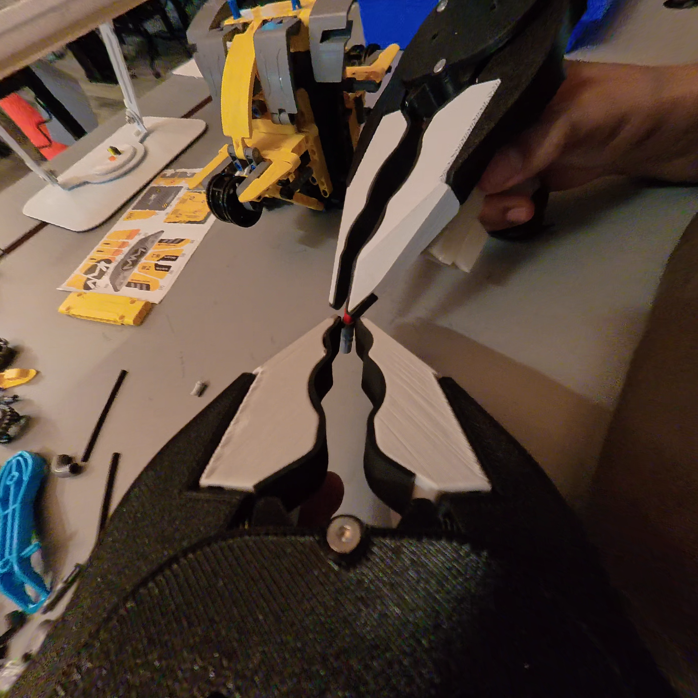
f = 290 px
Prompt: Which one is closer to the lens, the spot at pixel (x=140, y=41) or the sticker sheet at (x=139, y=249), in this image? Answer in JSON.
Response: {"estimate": "sticker sheet at (x=139, y=249)"}

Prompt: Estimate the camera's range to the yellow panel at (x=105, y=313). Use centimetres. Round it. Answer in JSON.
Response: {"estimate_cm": 25}

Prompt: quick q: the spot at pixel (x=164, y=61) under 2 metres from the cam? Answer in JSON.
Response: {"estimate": false}

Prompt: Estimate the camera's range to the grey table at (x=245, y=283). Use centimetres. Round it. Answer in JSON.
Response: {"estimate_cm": 24}

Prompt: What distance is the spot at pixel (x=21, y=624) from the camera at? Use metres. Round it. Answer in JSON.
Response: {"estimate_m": 0.15}

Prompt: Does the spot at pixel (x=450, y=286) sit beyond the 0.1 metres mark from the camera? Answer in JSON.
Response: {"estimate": true}

